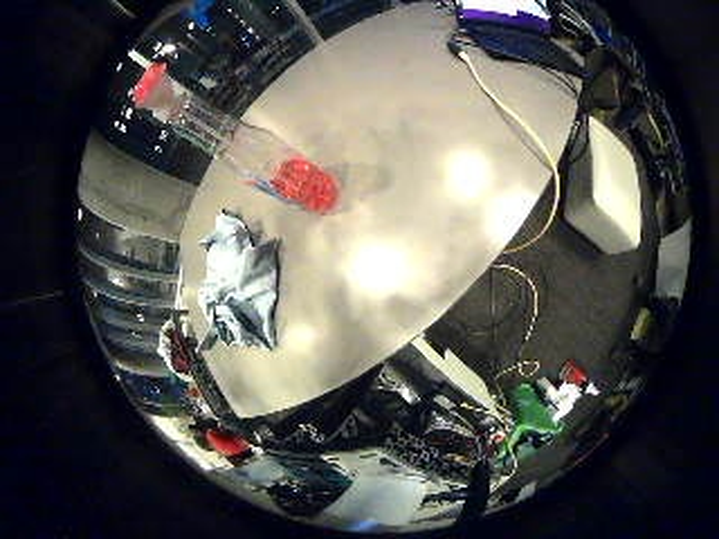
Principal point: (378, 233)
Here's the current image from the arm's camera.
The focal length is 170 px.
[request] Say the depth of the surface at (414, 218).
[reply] About 20 centimetres from the camera.
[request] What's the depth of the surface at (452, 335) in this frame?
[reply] 72 centimetres or so.
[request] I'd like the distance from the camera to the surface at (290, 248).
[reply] The camera is 25 centimetres from the surface at (290, 248).
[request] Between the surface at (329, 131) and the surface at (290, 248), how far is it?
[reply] Looks like 23 centimetres.
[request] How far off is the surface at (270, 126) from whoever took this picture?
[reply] I'd estimate 40 centimetres.
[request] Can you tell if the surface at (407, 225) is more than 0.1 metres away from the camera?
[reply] Yes.
